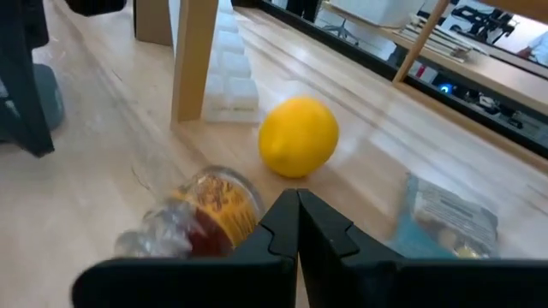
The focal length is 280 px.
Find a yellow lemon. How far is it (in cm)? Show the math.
Position in the image: (300, 127)
Edges: (263, 160), (331, 114)
Span in the image = sqrt((331 - 263)**2 + (160 - 114)**2) = 82 px
Actual span ~ 5.5 cm
Distance = focal length * actual span / span in the image = 280 * 5.5 / 82 = 18.8 cm
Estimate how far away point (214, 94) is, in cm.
21.4
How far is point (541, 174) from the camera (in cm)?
34.1
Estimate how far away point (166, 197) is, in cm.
15.7
